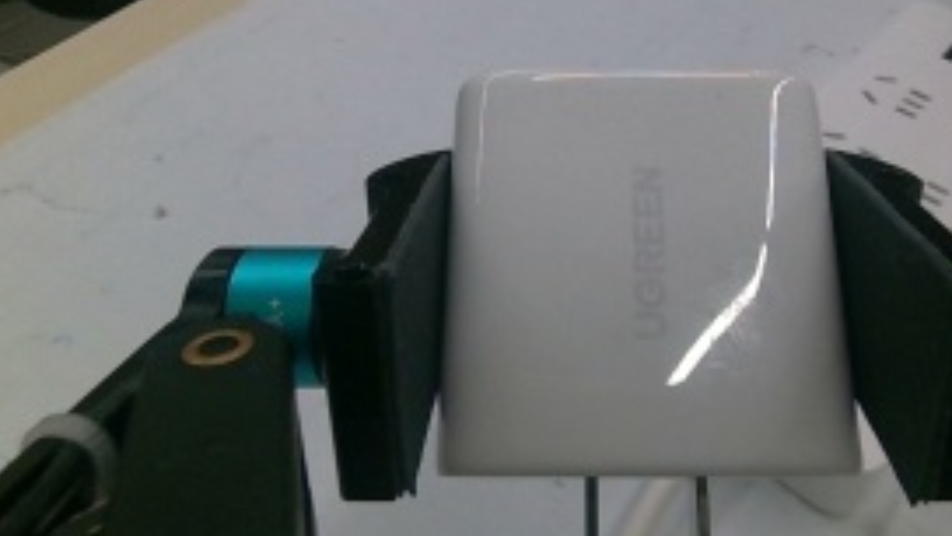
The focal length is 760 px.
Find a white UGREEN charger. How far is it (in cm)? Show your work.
Location: (645, 341)
Endpoints: (449, 275), (834, 275)
Size in pixels = 834 - 449 = 385 px
Actual size ≈ 4.9 cm
Depth = focal length * actual size / size in pixels = 760 * 4.9 / 385 = 9.7 cm
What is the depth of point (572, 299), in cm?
9.5
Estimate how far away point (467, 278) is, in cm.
9.7
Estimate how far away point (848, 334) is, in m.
0.095
